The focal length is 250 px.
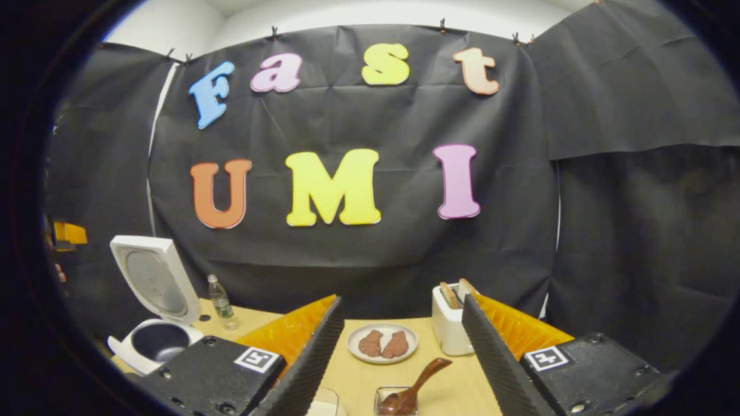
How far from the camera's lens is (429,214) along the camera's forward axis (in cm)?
88.2

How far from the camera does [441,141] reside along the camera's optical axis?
89.6 centimetres

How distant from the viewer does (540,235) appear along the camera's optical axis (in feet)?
2.75

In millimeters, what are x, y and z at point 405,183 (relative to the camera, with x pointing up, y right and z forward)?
(104, 130, 894)

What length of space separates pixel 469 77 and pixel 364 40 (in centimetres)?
54.8

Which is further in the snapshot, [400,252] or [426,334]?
[400,252]

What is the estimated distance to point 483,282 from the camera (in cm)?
86.4

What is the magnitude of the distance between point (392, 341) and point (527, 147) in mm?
998

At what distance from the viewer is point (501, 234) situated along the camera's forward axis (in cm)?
86.4

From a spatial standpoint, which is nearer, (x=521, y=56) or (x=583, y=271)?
(x=583, y=271)

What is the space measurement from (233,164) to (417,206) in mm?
769

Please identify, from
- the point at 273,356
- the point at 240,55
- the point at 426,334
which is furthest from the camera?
the point at 240,55

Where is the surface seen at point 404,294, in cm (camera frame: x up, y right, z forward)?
(-38.2, 12.6, 88.3)

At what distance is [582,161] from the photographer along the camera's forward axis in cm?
66.5

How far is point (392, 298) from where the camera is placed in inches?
34.79

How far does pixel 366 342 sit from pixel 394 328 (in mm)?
109

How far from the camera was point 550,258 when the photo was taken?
829 millimetres

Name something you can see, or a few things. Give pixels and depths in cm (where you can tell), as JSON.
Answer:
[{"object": "black cloth wall", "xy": [380, 260], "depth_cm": 88.5}, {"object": "small clear bottle", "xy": [219, 301]}, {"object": "wooden spoon", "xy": [409, 396]}]
